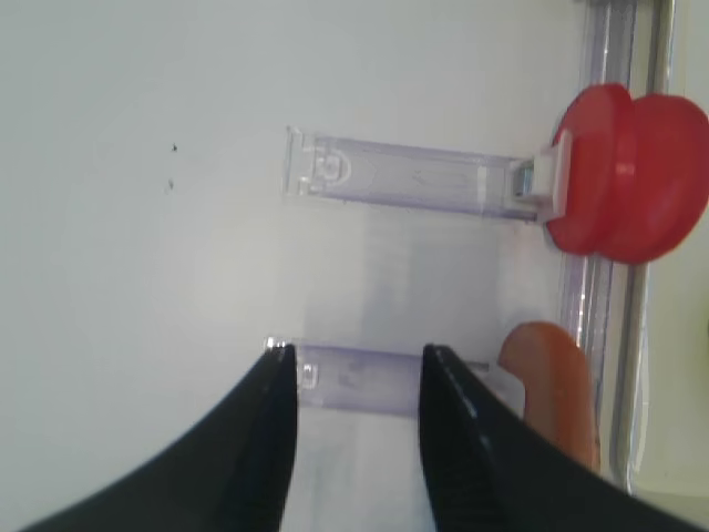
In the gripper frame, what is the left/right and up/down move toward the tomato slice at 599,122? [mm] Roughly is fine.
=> right 110, then up 30
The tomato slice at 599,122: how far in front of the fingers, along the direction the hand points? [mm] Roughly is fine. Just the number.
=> 144
